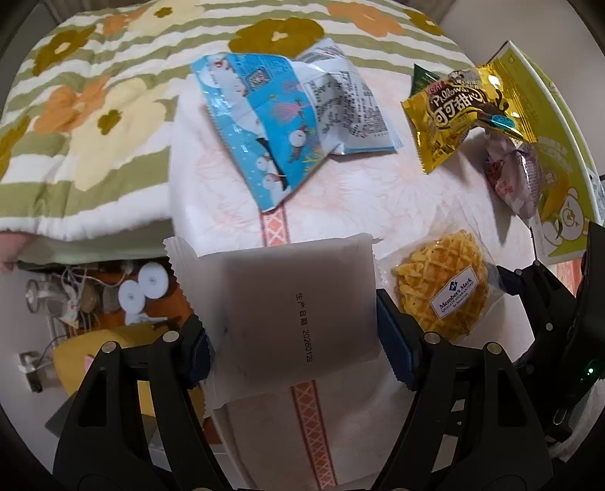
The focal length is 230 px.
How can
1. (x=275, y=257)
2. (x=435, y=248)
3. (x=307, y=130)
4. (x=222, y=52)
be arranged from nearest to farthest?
(x=275, y=257), (x=307, y=130), (x=435, y=248), (x=222, y=52)

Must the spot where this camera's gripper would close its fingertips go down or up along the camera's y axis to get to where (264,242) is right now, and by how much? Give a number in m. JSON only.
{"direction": "up", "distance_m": 0.028}

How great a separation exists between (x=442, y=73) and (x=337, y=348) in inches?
32.70

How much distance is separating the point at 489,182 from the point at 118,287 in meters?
1.075

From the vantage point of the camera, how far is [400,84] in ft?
0.688

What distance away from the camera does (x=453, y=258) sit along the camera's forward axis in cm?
14.3

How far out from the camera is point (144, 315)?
2.191 ft

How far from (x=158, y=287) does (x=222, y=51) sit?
0.750 m

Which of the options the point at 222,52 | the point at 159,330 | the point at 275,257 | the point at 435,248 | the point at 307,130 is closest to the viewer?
the point at 275,257

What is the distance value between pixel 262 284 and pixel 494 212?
0.254 meters

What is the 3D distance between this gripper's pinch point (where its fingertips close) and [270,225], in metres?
0.048

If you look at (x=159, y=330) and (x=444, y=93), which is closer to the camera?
(x=444, y=93)

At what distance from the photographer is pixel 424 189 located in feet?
0.583

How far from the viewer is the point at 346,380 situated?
135 millimetres

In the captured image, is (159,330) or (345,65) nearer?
(345,65)

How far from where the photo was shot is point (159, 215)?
0.930 ft

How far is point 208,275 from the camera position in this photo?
0.291 ft

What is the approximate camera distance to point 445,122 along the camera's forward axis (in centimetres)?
14.5

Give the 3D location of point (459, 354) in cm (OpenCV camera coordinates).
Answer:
(5.9, 4.6, 6.3)

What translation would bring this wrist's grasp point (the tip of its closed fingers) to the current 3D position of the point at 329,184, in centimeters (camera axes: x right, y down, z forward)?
(2.0, -6.8, 3.2)

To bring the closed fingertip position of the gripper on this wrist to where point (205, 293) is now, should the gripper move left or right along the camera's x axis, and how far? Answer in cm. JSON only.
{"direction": "left", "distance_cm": 3.9}

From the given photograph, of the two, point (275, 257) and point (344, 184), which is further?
point (344, 184)

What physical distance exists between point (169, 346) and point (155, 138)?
0.367 m

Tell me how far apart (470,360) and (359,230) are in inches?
4.48

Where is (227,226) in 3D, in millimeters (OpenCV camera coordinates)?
(-47, -3, 143)

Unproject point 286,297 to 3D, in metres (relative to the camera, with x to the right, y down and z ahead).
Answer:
(-0.006, 0.027, 0.092)

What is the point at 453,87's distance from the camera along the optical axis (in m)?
0.133
